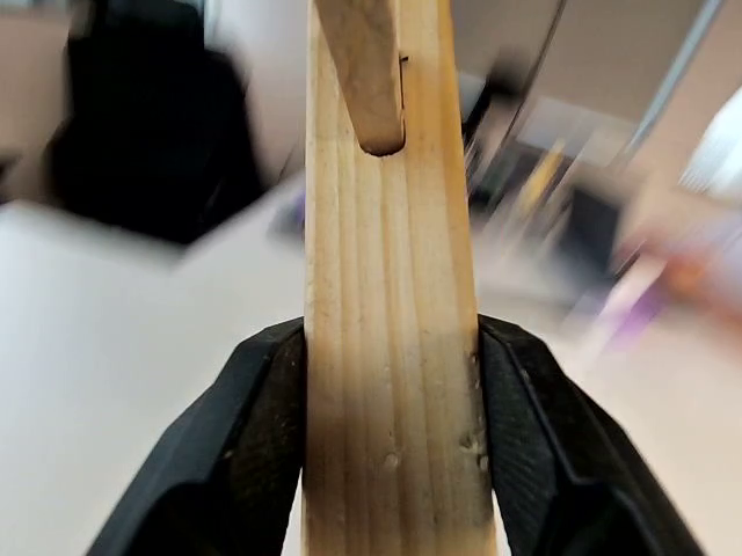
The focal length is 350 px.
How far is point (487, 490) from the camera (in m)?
0.08
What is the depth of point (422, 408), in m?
0.08
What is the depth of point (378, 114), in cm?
8.4
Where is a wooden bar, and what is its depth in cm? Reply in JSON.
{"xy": [398, 475], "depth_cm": 7.7}
